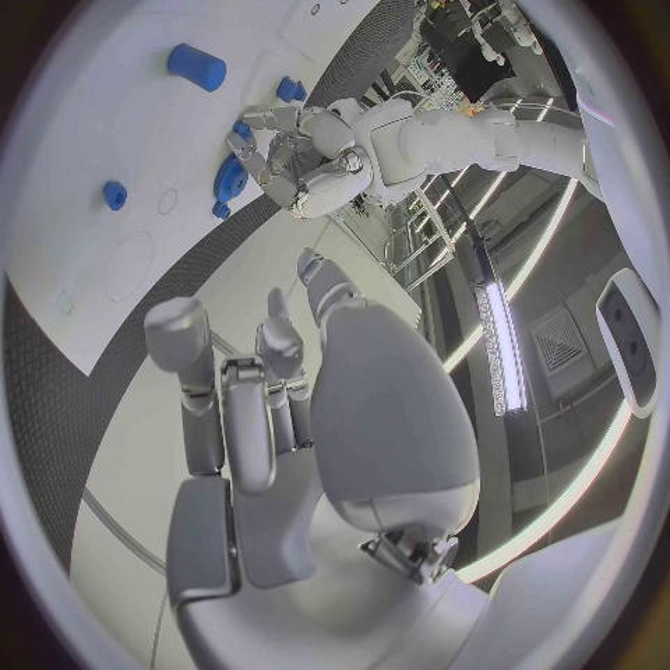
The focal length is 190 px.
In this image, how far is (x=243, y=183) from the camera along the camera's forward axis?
0.209 m

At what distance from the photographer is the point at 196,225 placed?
0.197 meters

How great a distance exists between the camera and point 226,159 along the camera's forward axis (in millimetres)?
170

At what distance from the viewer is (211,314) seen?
934 millimetres

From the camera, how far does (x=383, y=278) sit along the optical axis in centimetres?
144.2

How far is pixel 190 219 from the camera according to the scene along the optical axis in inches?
7.09

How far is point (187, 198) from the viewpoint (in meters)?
0.153

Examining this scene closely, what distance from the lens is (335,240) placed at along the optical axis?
4.354ft

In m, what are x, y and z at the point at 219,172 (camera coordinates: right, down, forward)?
(-0.131, -0.156, 0.172)

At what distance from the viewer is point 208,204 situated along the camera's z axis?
0.196m
